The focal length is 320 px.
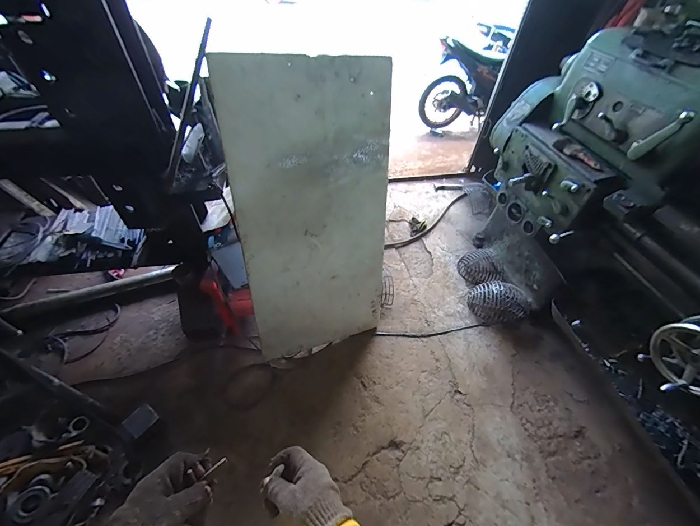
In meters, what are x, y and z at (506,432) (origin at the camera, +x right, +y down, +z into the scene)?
(0.666, 0.721, 1.364)

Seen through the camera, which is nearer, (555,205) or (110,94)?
(110,94)

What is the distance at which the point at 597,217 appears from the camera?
1.415m

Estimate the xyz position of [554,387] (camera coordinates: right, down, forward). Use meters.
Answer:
(0.955, 0.581, 1.499)

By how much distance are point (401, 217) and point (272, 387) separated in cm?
138.0

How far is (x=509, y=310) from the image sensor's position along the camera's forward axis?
166.6cm

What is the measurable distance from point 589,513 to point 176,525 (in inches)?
58.57

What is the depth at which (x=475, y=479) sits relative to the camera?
48.91 inches

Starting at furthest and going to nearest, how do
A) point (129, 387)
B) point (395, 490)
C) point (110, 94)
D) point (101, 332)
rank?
point (101, 332) > point (129, 387) > point (395, 490) > point (110, 94)

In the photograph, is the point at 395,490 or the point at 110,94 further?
the point at 395,490

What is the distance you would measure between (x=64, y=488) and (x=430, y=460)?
4.115 ft

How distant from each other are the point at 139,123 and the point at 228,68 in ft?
1.544

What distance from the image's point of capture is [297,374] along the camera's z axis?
59.46 inches

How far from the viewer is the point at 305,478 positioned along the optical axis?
444 mm

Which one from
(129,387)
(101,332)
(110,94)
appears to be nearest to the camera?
(110,94)

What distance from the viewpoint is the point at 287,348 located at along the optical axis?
1.484 m

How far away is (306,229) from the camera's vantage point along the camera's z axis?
1.238 metres

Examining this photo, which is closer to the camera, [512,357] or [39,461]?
[39,461]

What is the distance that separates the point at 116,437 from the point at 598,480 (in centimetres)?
188.5

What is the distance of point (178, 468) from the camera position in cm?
41.7

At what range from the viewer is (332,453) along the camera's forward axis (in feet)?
4.243

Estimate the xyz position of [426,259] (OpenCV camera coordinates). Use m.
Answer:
(0.481, -0.023, 2.015)

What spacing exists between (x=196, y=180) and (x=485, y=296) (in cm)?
148.1
